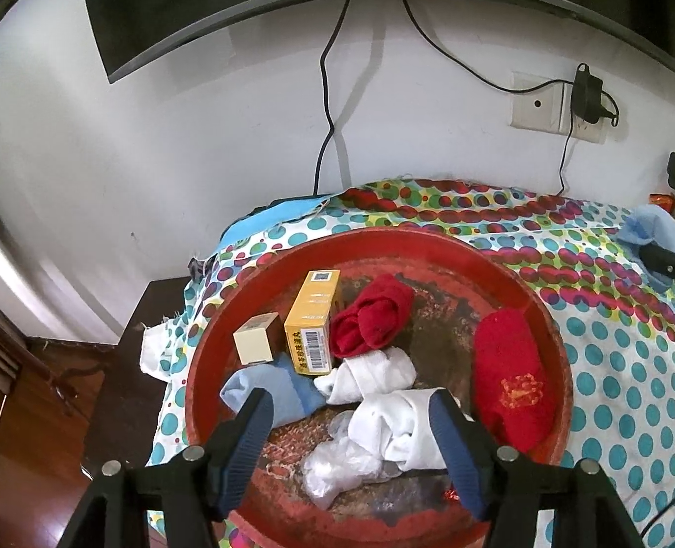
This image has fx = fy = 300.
farther from camera: the surface at x=177, y=308 or the tray at pixel x=558, y=345? the surface at x=177, y=308
farther from camera: the surface at x=582, y=253 or the surface at x=540, y=193? the surface at x=540, y=193
farther from camera: the surface at x=475, y=136 or the surface at x=306, y=299? the surface at x=475, y=136
farther from camera: the surface at x=132, y=367 or the surface at x=396, y=398? the surface at x=132, y=367
What's the length of the vector from the tray at pixel x=558, y=345 to the surface at x=582, y=253? No need to be exact. 21 centimetres
Using depth, how far is the surface at x=177, y=308 from the surface at x=132, y=367? No need to be exact. 16 centimetres
